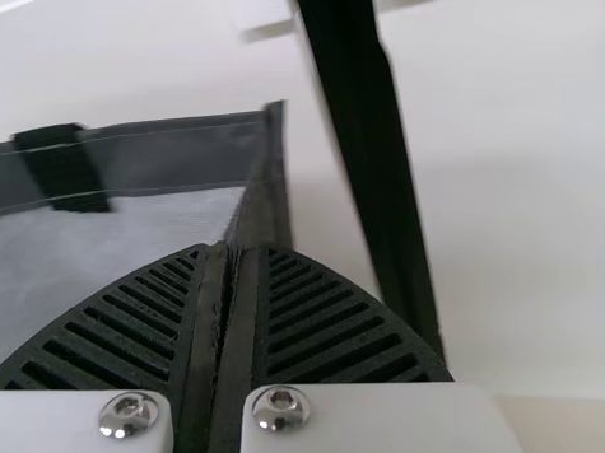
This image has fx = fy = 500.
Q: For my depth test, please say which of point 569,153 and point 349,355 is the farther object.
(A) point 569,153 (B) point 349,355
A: A
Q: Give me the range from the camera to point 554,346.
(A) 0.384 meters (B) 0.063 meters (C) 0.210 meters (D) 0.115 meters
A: A
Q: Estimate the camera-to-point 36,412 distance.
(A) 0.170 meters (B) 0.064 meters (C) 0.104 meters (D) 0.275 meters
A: B
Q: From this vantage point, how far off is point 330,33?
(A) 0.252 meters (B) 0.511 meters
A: A
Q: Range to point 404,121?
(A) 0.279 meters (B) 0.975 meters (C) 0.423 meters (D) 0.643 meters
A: A
